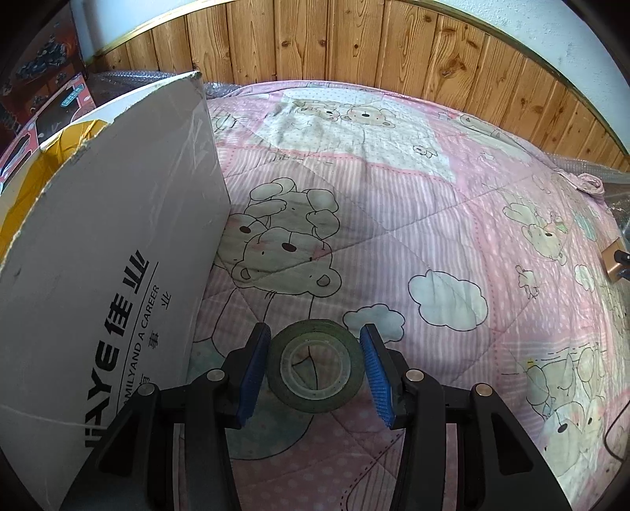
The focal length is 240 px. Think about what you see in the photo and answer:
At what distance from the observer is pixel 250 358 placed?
3.44 inches

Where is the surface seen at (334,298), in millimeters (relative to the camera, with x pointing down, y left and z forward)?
(20, -13, 156)

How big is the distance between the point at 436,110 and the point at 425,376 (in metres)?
0.46

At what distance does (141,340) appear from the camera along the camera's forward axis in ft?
0.27

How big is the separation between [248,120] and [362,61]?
0.769 feet

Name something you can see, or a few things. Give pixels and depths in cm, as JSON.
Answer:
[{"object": "pink bear quilt", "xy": [414, 220], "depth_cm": 19.5}, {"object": "tape roll", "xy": [315, 366], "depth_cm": 13.2}, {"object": "white cardboard box", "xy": [110, 252], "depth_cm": 6.3}]

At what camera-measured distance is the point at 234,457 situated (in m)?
0.10

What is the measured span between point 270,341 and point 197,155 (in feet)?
0.36

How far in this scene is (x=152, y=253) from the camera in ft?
0.29

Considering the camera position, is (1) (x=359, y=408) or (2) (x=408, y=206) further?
(2) (x=408, y=206)

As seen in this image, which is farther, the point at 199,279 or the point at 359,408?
the point at 199,279

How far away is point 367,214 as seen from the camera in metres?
0.20

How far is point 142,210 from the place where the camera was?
3.11 inches

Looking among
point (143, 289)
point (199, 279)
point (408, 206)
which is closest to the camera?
point (143, 289)

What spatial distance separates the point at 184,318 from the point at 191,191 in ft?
0.24

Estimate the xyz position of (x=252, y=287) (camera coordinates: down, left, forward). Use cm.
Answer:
(1.4, 4.2, 15.8)

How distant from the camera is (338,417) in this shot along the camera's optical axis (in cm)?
11.6

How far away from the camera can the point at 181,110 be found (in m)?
0.09
